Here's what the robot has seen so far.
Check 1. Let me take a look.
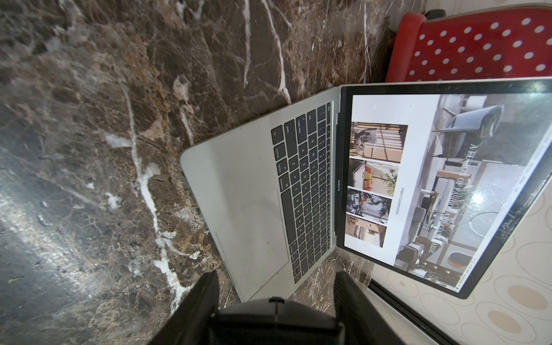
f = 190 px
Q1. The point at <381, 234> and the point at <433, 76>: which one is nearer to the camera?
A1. The point at <433, 76>

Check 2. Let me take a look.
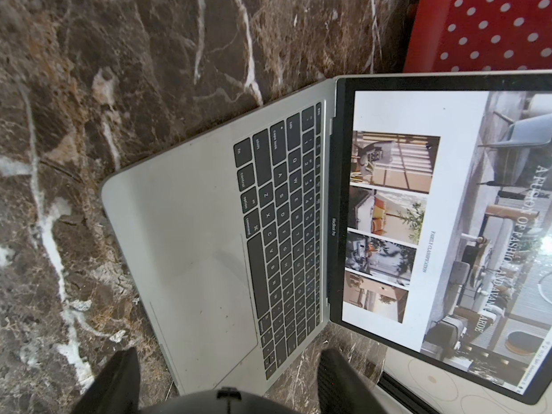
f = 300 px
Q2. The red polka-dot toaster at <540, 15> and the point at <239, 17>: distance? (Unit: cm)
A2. About 25.7cm

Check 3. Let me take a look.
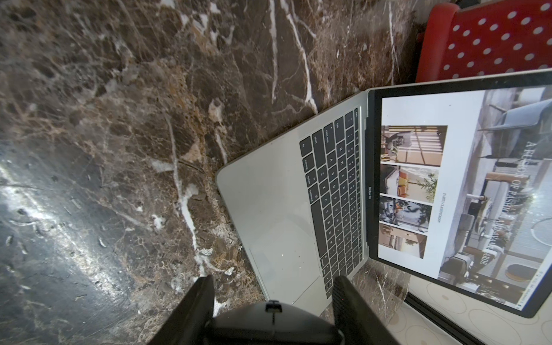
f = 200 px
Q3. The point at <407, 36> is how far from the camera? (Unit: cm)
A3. About 29.2cm

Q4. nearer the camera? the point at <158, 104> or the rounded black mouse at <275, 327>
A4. The rounded black mouse at <275, 327>

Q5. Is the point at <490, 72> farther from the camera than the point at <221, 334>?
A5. Yes

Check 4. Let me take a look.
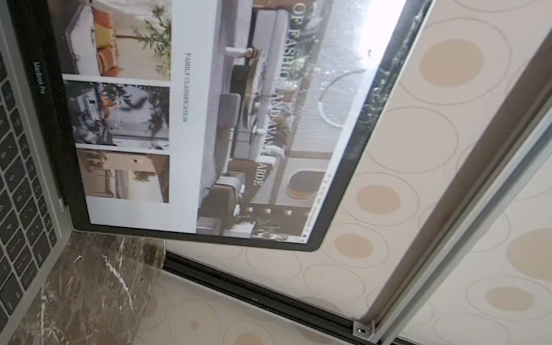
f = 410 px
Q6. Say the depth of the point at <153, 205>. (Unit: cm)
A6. About 30.7cm

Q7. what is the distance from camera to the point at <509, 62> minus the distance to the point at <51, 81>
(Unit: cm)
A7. About 31.5cm

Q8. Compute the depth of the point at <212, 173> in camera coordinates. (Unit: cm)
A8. About 28.7cm

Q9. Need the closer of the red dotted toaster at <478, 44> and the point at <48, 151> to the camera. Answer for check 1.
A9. The point at <48, 151>

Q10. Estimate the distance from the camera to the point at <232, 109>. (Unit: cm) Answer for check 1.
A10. About 17.5cm

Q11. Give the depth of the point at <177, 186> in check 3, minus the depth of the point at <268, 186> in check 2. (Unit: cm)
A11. -9.4cm

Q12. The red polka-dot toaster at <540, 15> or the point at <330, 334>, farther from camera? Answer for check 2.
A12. The point at <330, 334>

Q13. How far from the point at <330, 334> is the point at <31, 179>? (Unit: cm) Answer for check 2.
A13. About 44.8cm

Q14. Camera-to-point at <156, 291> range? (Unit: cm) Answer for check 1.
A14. About 18.5cm

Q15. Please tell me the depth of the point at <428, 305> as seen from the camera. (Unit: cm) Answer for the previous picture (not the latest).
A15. About 73.7cm

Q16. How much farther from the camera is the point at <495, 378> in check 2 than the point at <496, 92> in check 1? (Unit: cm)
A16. 17.4cm

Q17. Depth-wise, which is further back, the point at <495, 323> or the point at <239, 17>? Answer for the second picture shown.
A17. The point at <495, 323>

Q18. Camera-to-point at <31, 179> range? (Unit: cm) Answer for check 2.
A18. About 12.5cm

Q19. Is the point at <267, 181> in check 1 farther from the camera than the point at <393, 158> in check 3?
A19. No

